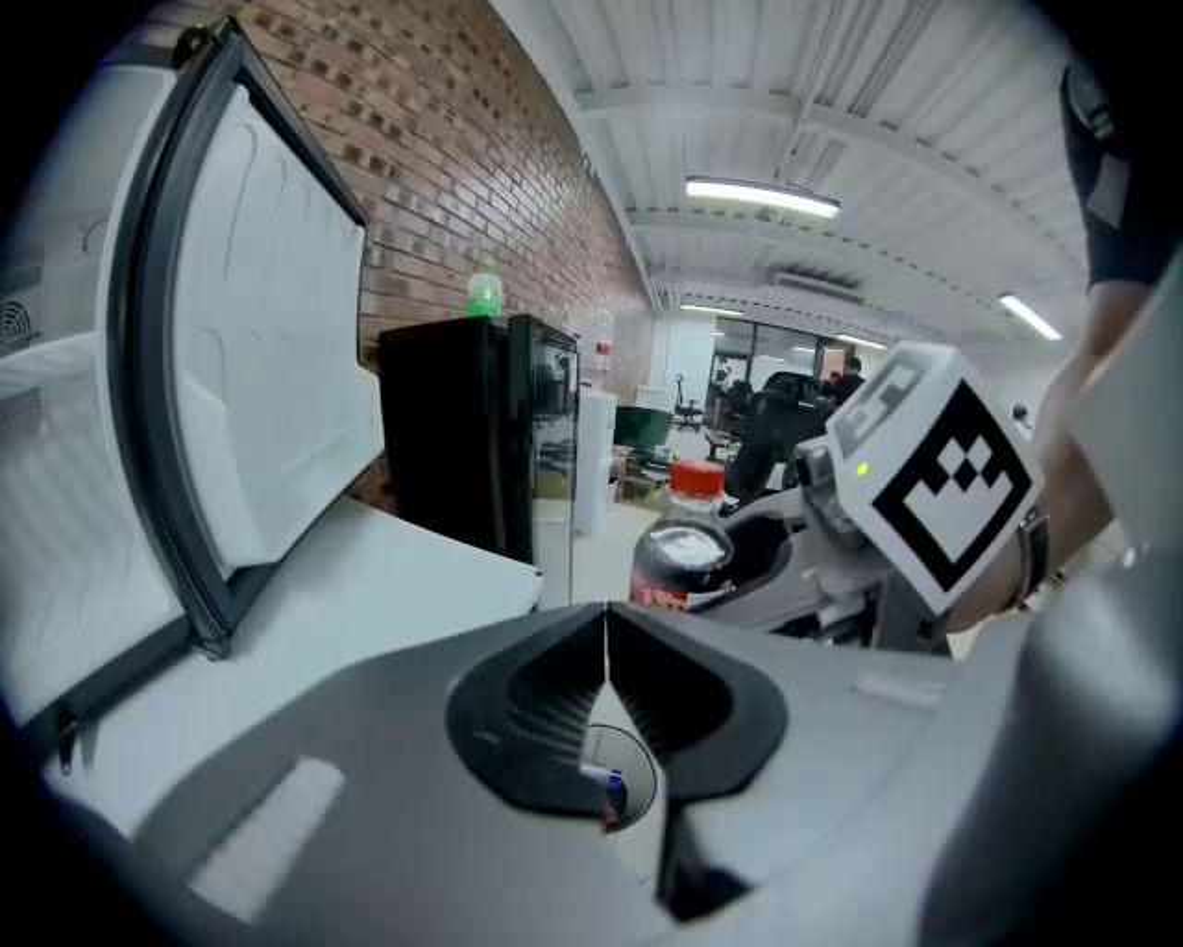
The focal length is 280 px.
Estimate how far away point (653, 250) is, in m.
3.263
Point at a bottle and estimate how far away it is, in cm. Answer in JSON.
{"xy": [684, 553], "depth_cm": 13.9}
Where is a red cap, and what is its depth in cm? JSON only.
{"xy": [695, 478], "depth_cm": 14.6}
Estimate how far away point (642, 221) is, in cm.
249.7
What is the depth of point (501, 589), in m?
0.260
